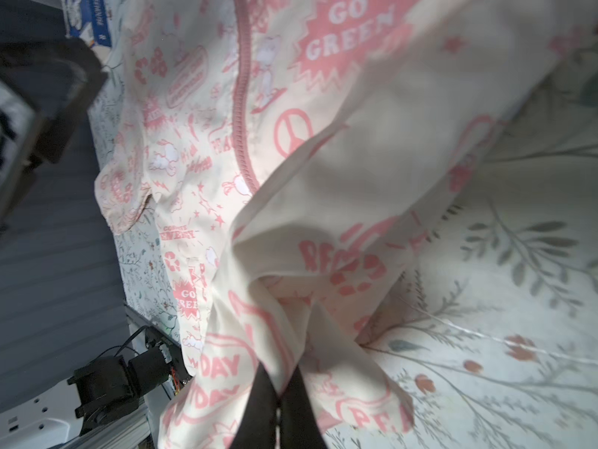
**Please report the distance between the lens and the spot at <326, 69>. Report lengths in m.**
around 0.131 meters

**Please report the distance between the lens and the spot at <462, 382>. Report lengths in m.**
around 0.143 meters

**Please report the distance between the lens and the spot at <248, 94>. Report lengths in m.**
around 0.169 meters

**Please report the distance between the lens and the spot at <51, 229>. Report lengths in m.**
around 0.547 meters

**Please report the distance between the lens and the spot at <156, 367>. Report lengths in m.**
around 0.435 meters

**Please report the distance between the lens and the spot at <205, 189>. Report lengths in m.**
around 0.220 meters

